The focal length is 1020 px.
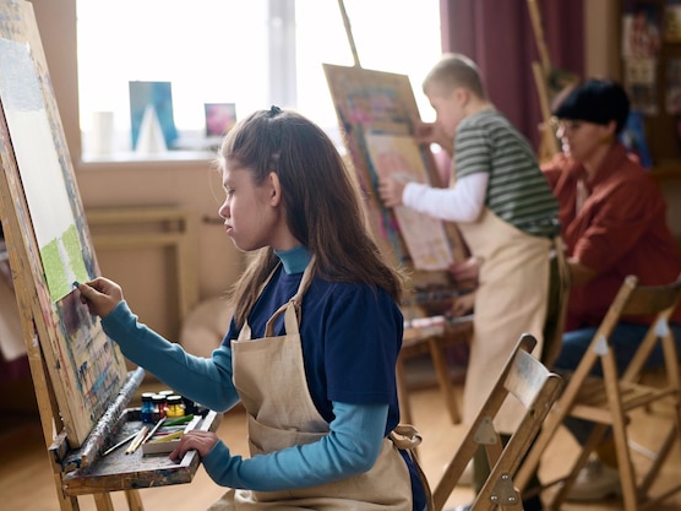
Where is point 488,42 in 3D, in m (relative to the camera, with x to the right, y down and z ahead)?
(0.64, -0.92, 4.41)

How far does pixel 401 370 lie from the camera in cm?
260

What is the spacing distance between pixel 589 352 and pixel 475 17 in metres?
2.21

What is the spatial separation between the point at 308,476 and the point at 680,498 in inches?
77.3

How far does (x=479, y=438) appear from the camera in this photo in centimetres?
174

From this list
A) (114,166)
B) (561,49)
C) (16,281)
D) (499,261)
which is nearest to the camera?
(16,281)

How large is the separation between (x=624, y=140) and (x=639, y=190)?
5.45 feet

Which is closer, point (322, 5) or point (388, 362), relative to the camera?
point (388, 362)

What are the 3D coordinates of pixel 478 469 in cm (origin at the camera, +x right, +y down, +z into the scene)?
(37, 58, 277)

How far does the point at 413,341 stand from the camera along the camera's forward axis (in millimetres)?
2718

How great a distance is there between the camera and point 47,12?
12.5ft

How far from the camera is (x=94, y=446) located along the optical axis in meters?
1.45

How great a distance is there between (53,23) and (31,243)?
2.59 meters

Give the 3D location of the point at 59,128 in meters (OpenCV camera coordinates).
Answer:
(-0.51, -0.23, 1.84)

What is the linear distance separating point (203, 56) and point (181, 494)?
1933 mm

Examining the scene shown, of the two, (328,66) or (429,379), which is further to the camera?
(429,379)

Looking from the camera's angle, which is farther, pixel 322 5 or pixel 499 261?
pixel 322 5

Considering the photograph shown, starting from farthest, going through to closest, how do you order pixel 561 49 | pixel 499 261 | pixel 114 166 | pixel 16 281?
pixel 561 49, pixel 114 166, pixel 499 261, pixel 16 281

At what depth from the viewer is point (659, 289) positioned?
2.58 m

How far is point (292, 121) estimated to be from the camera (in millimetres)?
1528

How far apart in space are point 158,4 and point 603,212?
2.07 meters

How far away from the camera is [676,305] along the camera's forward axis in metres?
2.97

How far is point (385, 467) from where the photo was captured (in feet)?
4.92
